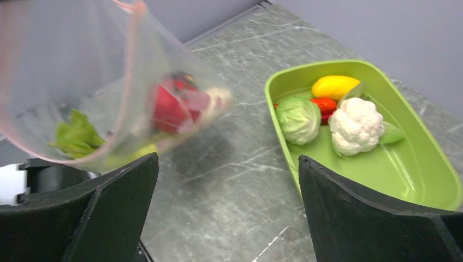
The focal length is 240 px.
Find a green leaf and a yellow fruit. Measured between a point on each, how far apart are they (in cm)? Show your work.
Green leaf: pixel (394, 135), depth: about 48.6 cm
Yellow fruit: pixel (332, 87), depth: about 53.4 cm
Offset across the image: about 15.4 cm
Depth offset = 53.4 - 48.6 = 4.8 cm
Straight-line distance = sqrt(offset across the image^2 + depth offset^2) = sqrt(15.4^2 + 4.8^2) = 16.1 cm
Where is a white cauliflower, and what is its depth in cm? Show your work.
Pixel: (356, 123)
Edge pixels: (349, 98), (363, 151)
Size in pixels = sqrt((363 - 349)^2 + (151 - 98)^2) = 55 px
Actual size: about 11.1 cm
Depth = focal length * actual size / size in pixels = 240 * 11.1 / 55 = 48.4 cm
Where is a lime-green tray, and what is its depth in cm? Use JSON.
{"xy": [405, 169], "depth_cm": 48.1}
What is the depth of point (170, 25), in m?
0.655
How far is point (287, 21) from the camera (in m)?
0.738
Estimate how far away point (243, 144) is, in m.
0.519
